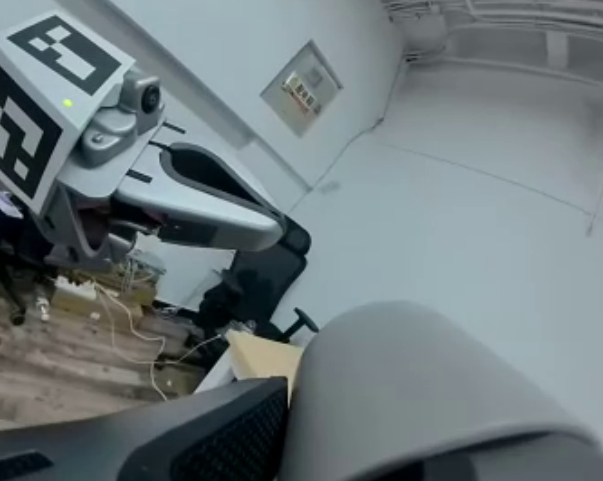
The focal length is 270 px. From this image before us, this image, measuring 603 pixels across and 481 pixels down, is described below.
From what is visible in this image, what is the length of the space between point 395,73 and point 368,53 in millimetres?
358

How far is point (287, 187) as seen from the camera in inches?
81.28

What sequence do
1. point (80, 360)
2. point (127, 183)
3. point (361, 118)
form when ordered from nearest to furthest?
1. point (127, 183)
2. point (80, 360)
3. point (361, 118)

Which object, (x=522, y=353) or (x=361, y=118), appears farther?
(x=361, y=118)

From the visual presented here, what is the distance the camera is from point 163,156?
0.17 metres

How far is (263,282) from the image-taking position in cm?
171.1

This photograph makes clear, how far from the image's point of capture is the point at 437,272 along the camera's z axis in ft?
4.74

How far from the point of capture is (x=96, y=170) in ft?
0.45

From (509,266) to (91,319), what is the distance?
7.394ft

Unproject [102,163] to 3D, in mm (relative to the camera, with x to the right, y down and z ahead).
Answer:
(-120, -48, 141)

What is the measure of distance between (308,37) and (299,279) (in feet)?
5.52

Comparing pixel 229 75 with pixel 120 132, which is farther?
pixel 229 75

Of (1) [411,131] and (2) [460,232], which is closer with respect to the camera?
(2) [460,232]

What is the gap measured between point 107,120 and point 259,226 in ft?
0.39

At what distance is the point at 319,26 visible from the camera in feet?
5.28

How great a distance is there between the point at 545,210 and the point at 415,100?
1.37 m

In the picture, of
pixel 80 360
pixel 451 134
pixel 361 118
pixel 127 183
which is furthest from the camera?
pixel 361 118

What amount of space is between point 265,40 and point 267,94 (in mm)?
342

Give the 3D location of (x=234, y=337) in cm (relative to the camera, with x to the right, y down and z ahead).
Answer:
(-18.5, 26.8, 71.8)

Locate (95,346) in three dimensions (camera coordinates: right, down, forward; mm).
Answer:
(-1044, 528, 1129)

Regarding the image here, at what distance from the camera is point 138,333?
56.40 inches

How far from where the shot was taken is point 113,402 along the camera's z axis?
93.9 centimetres

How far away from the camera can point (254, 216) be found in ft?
0.58
